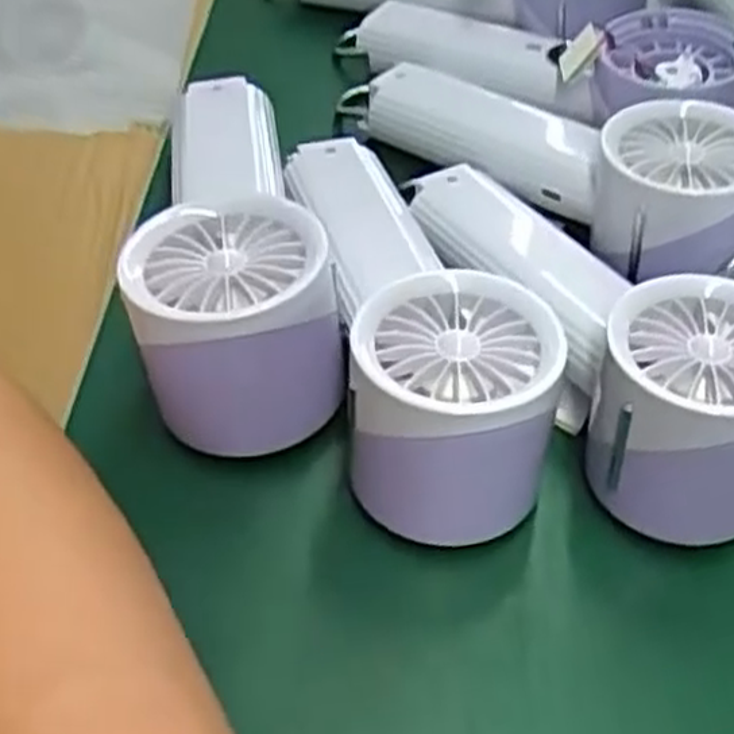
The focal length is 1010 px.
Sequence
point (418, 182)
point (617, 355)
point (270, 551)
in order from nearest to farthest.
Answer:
point (617, 355), point (270, 551), point (418, 182)

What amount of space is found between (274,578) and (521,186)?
0.178 metres

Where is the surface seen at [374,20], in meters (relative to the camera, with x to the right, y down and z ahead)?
(0.003, -0.157, 0.457)

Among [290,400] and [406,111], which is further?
[406,111]

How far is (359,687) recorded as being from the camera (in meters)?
0.303

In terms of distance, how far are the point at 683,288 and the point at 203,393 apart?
15.2 centimetres

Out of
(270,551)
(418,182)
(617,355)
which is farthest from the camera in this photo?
(418,182)

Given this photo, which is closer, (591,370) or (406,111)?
(591,370)

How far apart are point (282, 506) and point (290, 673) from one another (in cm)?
5.1

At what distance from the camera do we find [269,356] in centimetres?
30.0

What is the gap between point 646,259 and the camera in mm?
355

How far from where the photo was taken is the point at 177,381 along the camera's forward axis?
1.014 feet

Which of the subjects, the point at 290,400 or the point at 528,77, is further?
the point at 528,77

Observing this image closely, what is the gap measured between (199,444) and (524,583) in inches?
4.40

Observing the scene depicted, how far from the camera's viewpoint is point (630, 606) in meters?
0.315

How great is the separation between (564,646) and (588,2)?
28.5 cm

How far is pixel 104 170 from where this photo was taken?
439 mm

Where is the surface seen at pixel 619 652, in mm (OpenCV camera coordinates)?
(78, 88, 309)

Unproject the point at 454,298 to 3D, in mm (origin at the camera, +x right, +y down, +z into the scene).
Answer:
(27, -21, 312)

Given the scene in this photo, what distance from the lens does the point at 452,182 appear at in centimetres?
38.5

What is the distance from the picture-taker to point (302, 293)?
29.1cm

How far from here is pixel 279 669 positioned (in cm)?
30.9

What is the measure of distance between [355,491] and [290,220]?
8.7 centimetres
